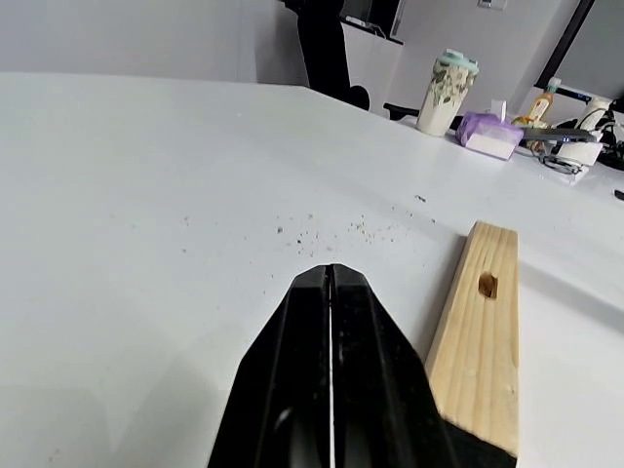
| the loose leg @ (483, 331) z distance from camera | 144mm |
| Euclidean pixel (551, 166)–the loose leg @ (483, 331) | 643mm |
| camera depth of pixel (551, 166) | 607mm |
